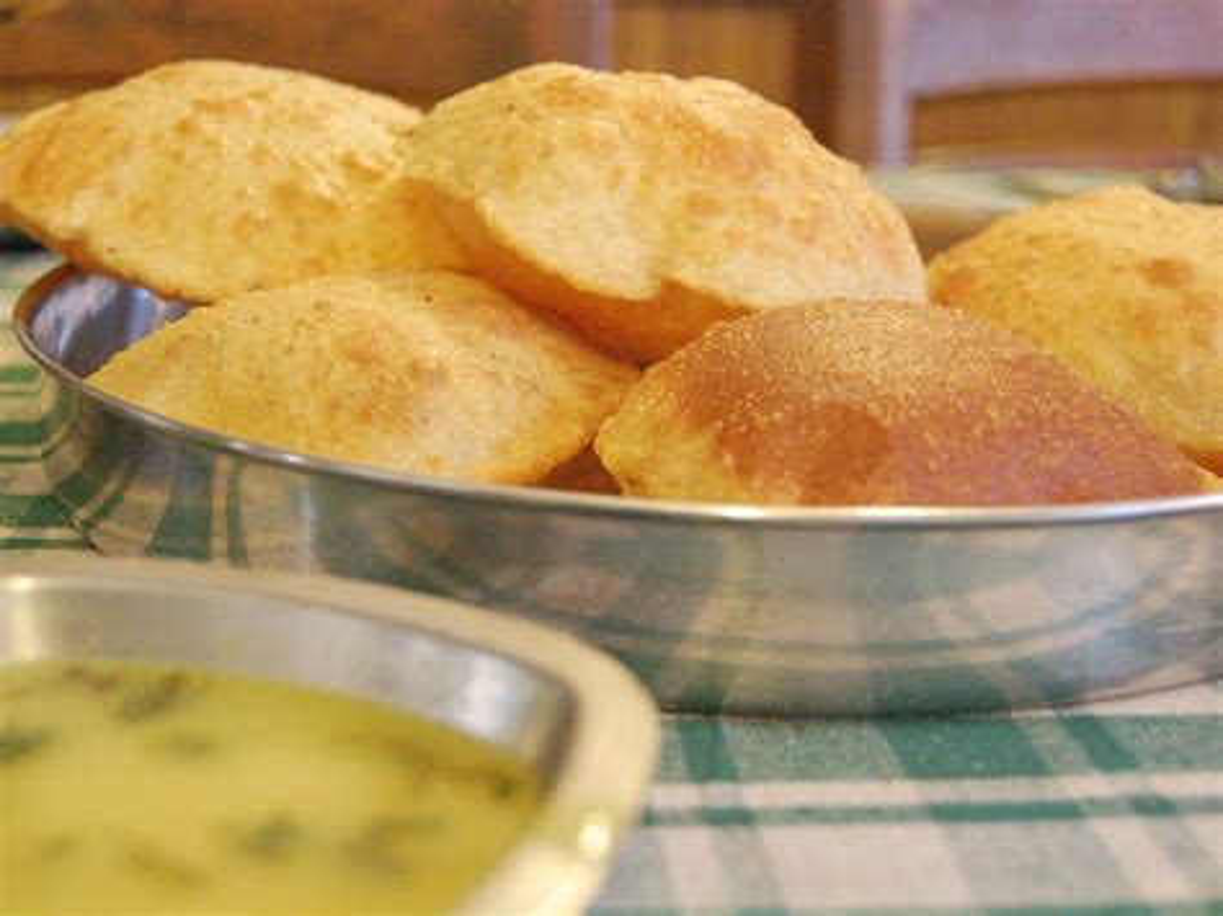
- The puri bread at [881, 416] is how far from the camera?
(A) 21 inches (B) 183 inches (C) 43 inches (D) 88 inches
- A
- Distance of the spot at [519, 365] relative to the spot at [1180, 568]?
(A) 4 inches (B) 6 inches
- B
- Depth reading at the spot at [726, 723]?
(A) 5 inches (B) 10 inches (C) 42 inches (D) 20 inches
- D
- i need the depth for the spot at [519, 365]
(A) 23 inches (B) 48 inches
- A
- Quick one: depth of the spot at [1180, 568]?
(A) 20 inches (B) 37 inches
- A
